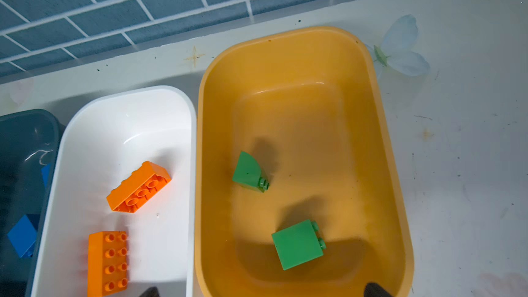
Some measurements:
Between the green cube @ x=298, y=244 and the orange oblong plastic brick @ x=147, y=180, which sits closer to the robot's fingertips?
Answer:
green cube
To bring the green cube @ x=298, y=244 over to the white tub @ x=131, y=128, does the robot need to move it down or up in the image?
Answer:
up
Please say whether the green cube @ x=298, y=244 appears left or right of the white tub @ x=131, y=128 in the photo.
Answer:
right
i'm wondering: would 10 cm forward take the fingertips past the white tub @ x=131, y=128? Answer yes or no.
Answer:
No.
